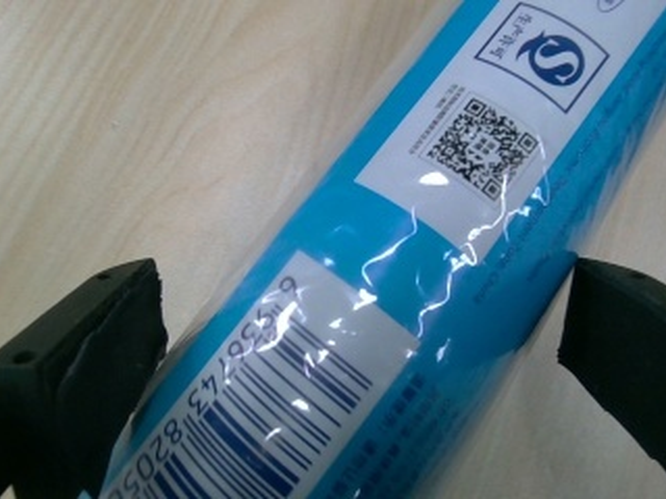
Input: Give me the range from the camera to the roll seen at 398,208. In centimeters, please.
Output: 8 cm
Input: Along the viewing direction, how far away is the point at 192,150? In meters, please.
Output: 0.14 m
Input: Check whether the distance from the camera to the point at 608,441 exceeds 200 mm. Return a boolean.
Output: false
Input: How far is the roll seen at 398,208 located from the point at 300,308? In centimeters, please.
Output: 2 cm
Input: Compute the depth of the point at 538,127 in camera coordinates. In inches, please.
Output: 3 in
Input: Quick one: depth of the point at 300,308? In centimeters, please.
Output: 7 cm
